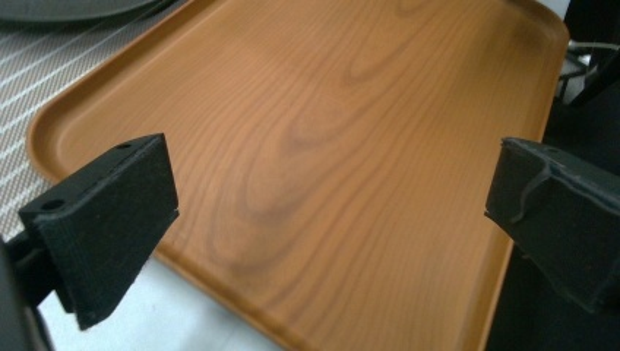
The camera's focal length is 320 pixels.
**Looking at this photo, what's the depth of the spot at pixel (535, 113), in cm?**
About 25.4 cm.

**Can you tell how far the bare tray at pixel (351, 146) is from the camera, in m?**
0.210 m from the camera.

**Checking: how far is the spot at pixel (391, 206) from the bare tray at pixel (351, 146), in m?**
0.046 m

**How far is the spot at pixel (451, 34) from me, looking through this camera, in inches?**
About 10.9 in from the camera.

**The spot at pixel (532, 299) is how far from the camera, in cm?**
19.4 cm from the camera.

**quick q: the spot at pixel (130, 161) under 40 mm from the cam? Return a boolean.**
false

